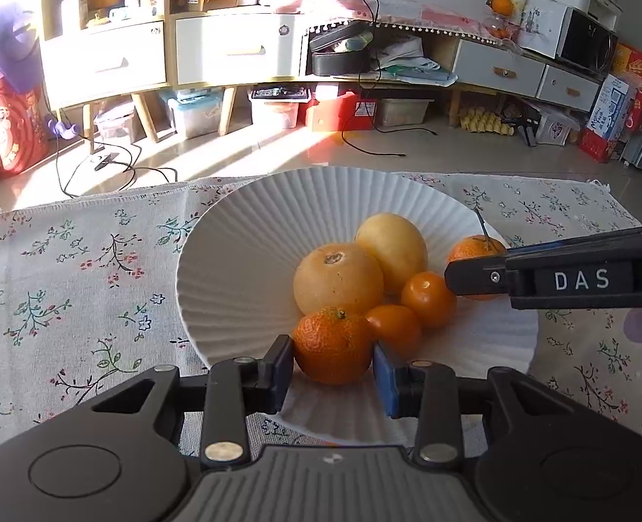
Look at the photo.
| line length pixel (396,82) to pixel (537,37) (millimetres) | 759 |
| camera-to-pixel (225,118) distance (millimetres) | 1057 |
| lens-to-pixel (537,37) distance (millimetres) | 1135 |
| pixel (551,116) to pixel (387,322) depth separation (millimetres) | 1127 |
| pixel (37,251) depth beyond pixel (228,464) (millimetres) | 171 |
